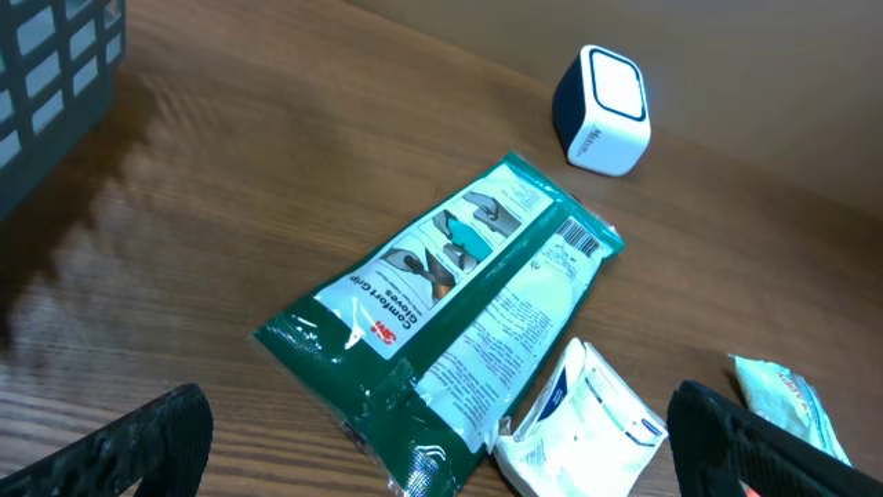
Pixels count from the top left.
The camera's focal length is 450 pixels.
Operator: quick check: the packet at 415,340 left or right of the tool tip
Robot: Left.
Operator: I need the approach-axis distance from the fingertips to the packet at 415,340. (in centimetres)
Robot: 14.7 centimeters.
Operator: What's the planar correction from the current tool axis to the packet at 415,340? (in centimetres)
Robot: 1.5 centimeters left, then 9.5 centimeters down.
